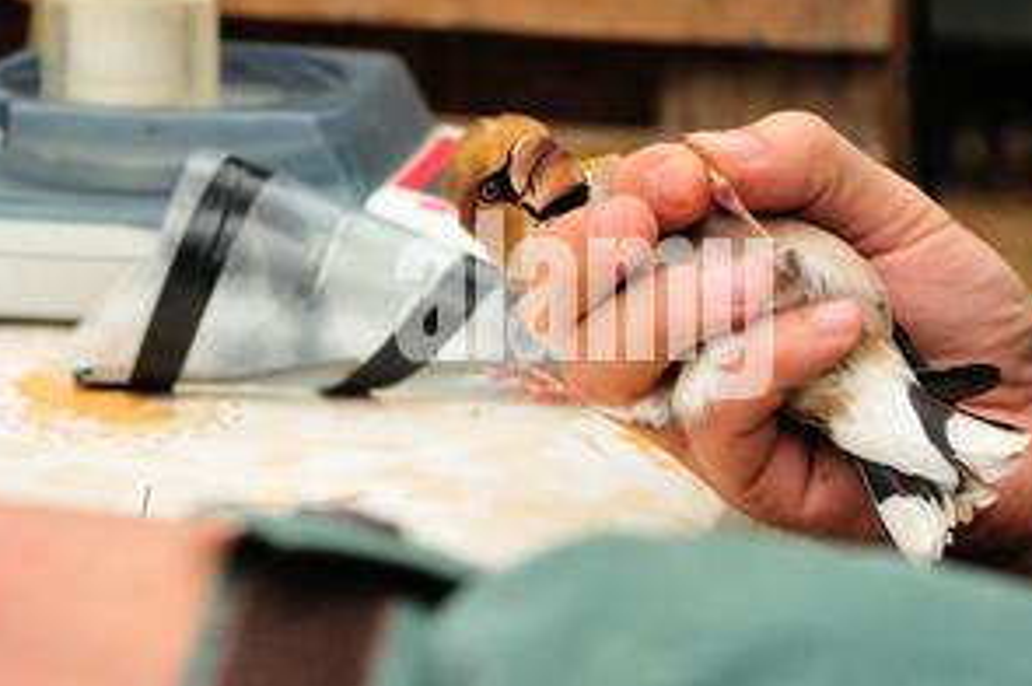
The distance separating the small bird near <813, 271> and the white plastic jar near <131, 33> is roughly 32.4 cm.
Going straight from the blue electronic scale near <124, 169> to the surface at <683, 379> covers 27.6 cm.
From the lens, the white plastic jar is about 111.8 cm away.
